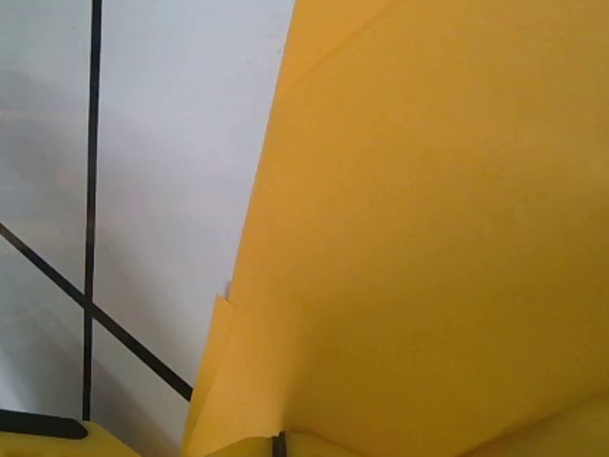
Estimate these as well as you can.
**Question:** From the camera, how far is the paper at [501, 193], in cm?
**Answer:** Around 6.3 cm.

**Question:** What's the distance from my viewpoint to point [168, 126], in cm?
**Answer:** Around 10.3 cm.

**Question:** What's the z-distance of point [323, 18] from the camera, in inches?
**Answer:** Around 3.0 in.

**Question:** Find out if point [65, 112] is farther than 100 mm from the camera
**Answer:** Yes.

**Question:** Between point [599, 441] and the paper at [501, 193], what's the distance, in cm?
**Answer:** Around 2.8 cm.

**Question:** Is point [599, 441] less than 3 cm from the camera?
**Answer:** No.

